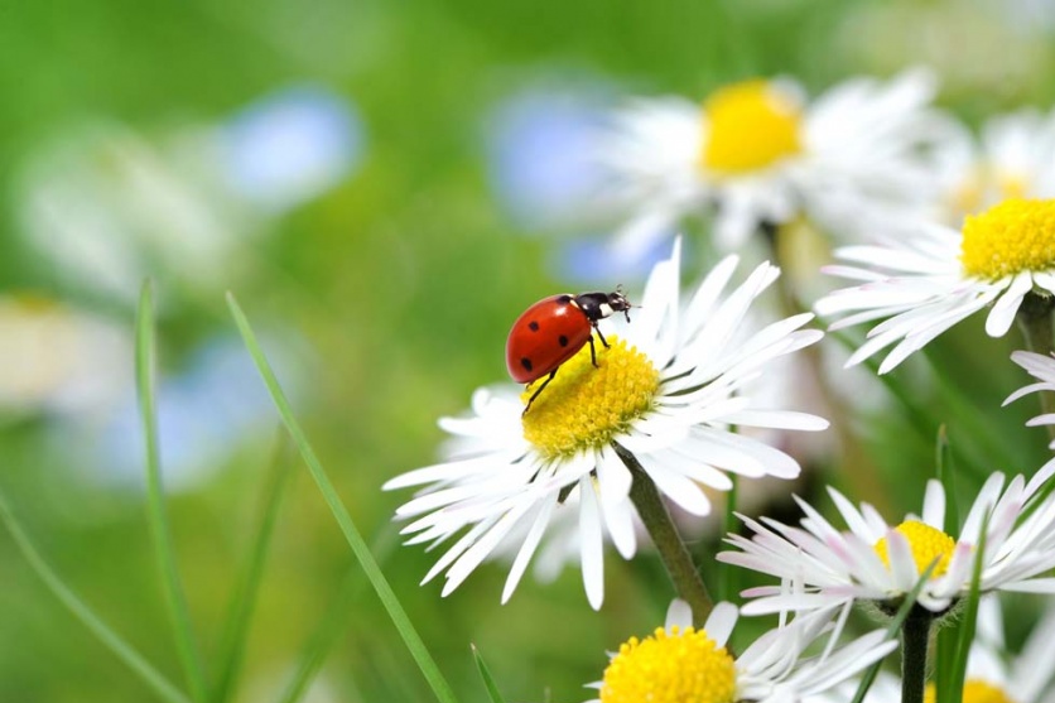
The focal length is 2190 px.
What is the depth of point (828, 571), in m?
0.111
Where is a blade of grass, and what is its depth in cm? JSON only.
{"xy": [352, 535], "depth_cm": 12.3}
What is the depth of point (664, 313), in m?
0.137
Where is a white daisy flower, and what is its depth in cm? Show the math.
Position in the image: (607, 424)
Edge pixels: (410, 542), (808, 314)
Span in the image = sqrt((808 - 410)^2 + (542 - 314)^2) = 459 px
Physical span: about 2.7 cm
Depth = focal length * physical span / span in the image = 2190 * 2.7 / 459 = 12.9 cm
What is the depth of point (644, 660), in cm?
11.3
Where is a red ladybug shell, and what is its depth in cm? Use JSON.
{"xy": [545, 337], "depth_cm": 13.3}
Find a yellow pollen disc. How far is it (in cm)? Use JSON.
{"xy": [666, 684], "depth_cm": 11.1}
